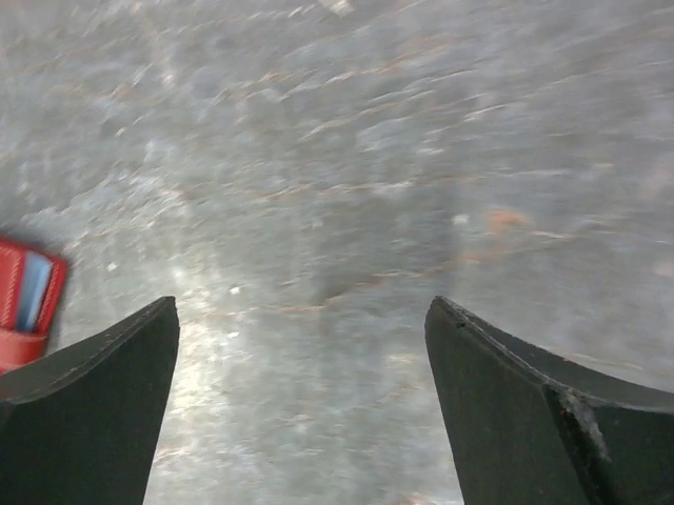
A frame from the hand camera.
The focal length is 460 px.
what depth is the credit card at (34, 291) at
I need it in cm.
approximately 23.6 centimeters
Determine whether pixel (136, 324) or pixel (416, 120) is closer to the camera.
pixel (136, 324)
Kindly provide the distance between the credit card at (34, 291) and pixel (404, 317). I need it in cm.
approximately 20.0 centimeters
Is pixel (404, 317) less than 17 centimeters away from where the picture was taken? Yes or no?
no
